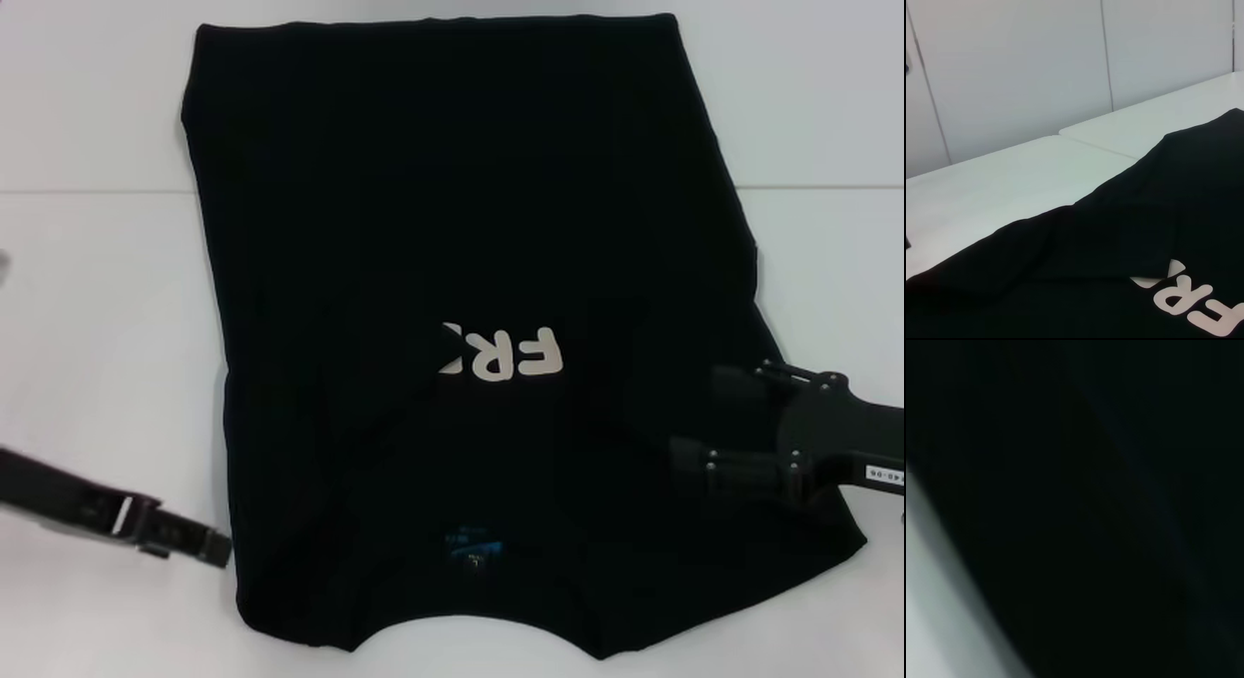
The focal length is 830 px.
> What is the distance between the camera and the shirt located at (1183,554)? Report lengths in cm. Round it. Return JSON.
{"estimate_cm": 26}
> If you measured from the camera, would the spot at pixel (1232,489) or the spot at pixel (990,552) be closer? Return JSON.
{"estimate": "spot at pixel (990,552)"}
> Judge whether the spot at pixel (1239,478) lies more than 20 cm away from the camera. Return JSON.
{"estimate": true}
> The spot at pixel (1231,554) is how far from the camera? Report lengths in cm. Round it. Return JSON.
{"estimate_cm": 28}
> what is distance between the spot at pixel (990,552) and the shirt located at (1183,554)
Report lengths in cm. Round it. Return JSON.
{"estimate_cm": 6}
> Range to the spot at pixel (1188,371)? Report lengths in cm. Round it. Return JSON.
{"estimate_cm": 30}
